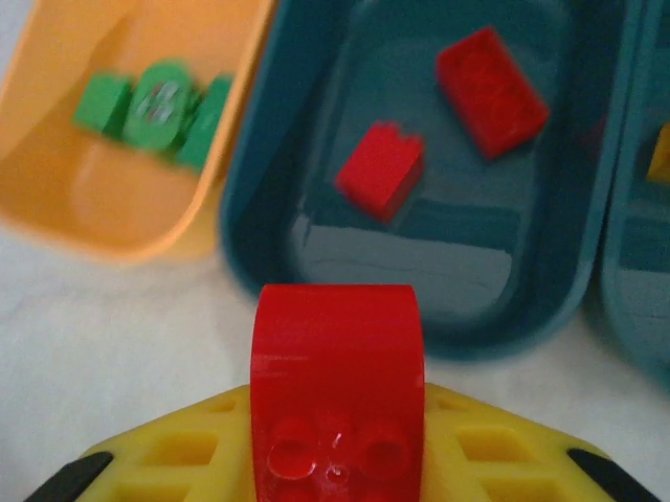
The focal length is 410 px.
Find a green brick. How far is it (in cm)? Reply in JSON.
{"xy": [101, 112], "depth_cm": 27.2}
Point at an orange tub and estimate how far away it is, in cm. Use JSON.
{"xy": [94, 196], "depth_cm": 29.9}
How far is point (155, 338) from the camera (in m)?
0.269
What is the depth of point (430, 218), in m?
0.240
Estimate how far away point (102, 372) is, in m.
0.274
